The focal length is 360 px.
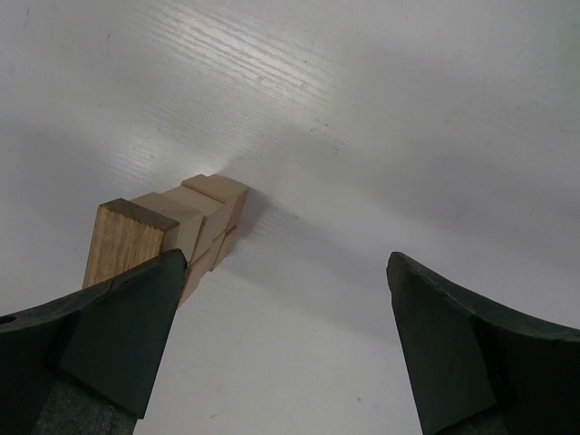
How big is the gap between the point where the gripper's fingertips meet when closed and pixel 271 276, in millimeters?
140

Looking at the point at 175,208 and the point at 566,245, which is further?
the point at 566,245

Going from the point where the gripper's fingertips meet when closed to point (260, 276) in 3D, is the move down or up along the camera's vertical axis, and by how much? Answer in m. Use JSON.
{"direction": "down", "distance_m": 0.030}

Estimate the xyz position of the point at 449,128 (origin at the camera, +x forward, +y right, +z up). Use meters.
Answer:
(0.240, 0.103, 0.059)

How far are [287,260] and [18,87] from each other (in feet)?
0.812

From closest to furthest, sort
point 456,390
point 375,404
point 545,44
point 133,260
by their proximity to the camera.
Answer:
1. point 456,390
2. point 133,260
3. point 545,44
4. point 375,404

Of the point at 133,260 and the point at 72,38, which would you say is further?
the point at 72,38

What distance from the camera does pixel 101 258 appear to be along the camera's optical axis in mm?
145

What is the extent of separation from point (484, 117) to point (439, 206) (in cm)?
6.6

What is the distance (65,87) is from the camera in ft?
0.877

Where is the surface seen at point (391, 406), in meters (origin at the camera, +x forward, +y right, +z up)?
(0.301, 0.081, -0.162)

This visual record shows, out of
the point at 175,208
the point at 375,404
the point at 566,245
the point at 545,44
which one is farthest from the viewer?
the point at 375,404

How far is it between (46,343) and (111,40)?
253mm

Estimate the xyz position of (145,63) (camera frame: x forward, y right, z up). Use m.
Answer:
(0.255, -0.110, 0.110)

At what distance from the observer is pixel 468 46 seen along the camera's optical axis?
226 millimetres

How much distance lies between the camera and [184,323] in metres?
0.307

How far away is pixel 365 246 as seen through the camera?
269mm

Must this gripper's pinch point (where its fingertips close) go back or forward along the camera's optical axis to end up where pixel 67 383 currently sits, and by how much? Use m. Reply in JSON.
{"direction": "back", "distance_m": 0.072}

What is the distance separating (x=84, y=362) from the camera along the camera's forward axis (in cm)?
8.3

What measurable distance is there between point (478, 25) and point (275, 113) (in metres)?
0.142

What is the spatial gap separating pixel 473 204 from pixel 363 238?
8.1 centimetres

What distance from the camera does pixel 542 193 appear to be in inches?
9.57

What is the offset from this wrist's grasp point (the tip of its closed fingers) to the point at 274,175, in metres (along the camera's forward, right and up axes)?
(0.115, -0.012, 0.048)

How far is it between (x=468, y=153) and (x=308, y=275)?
0.146 meters

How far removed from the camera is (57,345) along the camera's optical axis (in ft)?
0.241

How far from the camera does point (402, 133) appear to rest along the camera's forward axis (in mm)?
245

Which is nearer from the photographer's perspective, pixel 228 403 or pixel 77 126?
pixel 77 126
